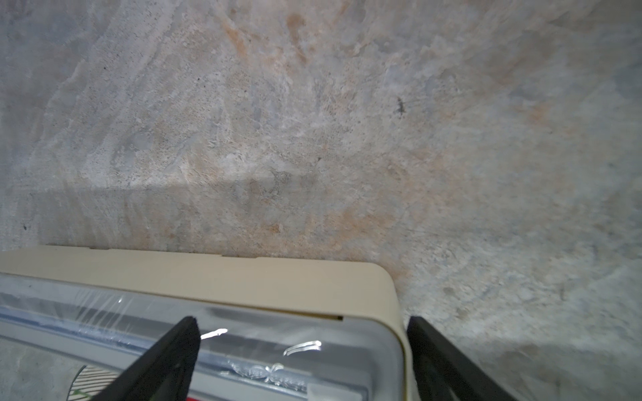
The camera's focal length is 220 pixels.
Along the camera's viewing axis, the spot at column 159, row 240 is 7 inches out.
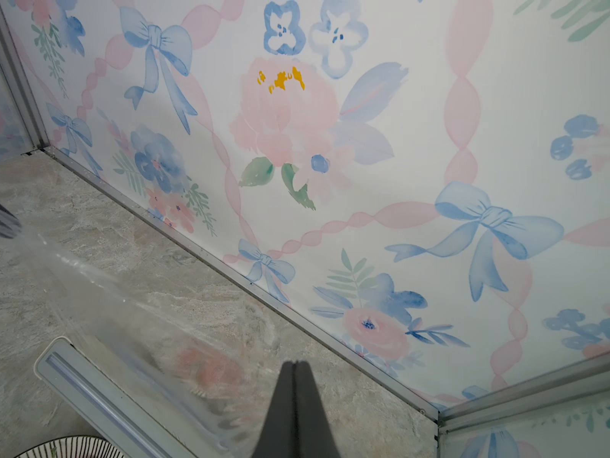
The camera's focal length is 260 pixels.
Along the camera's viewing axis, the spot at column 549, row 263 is 13 inches out.
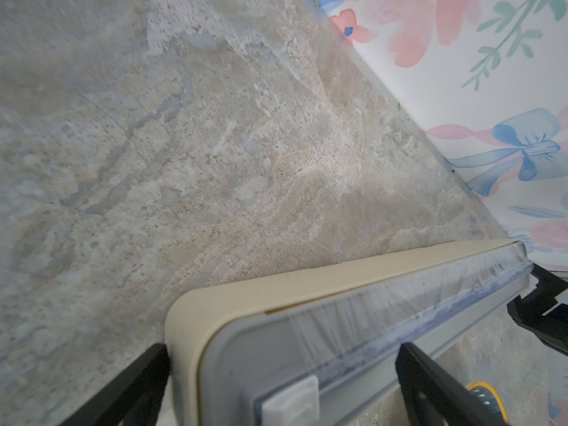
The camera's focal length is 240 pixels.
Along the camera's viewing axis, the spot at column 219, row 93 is 5 inches out.
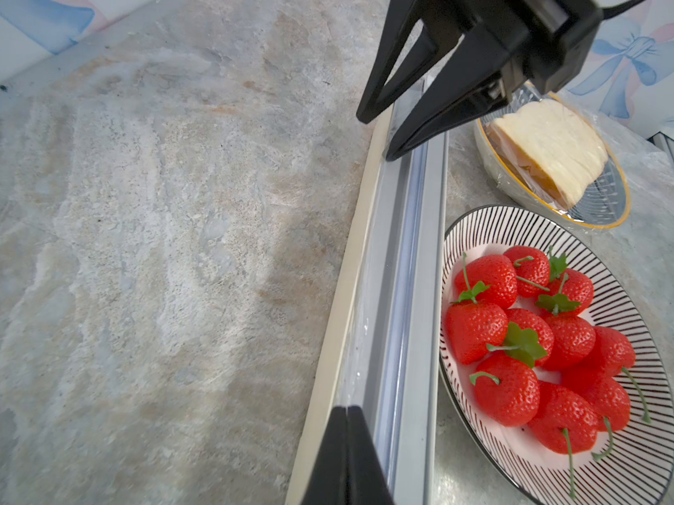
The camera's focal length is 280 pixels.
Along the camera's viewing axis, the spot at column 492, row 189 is 12 inches out.
